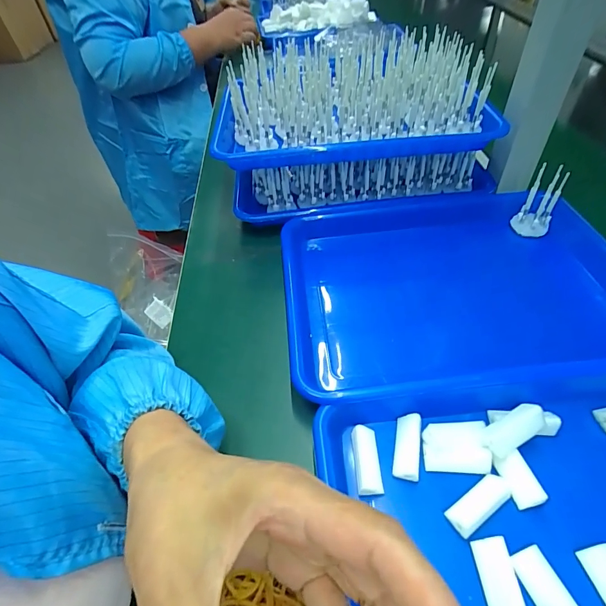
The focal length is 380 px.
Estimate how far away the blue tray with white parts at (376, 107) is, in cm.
45.5
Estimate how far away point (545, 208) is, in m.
0.41
